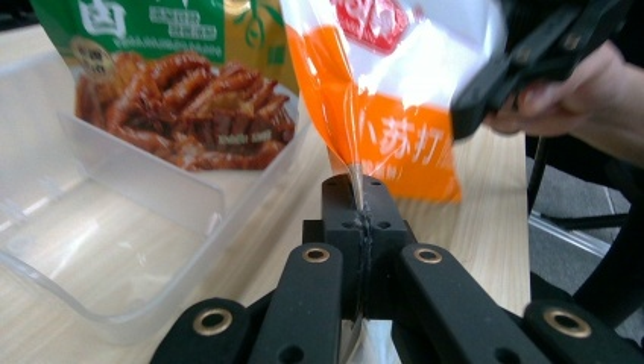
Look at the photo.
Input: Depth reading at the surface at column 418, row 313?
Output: Roughly 6.3 centimeters.
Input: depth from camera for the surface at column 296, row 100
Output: It's 26.2 centimeters away.
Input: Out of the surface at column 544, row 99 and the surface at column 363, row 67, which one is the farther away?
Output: The surface at column 544, row 99 is the farther one.
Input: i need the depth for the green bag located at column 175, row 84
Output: 21.7 centimeters, roughly.
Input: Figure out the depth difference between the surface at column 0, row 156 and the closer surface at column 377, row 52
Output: It's 7.2 centimeters farther away.
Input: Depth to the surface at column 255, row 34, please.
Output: Depth: 21.6 centimeters.
